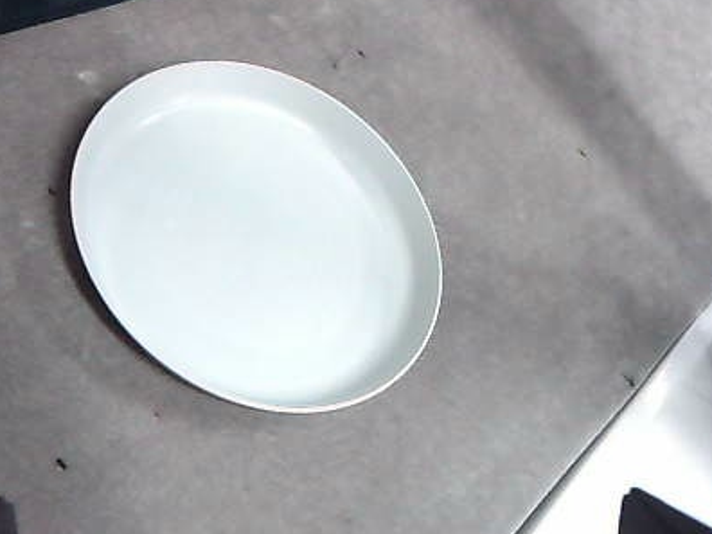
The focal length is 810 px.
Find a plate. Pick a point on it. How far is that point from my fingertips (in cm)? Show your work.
Where the fingertips would meet: at (327, 515), depth ~ 12.3 cm
Plate: at (258, 241), depth ~ 39.7 cm
Forward = object depth - fingertip depth = 39.7 - 12.3 = 27.4 cm
Right of the fingertips ~ -3.2 cm
Down from the fingertips ~ -6.7 cm
Total distance = sqrt(forward**2 + right**2 + down**2) = sqrt(27.4**2 + (-3.2)**2 + (-6.7)**2) = 28.4 cm
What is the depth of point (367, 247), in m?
0.426
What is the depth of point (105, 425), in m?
0.331
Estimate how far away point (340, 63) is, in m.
0.479
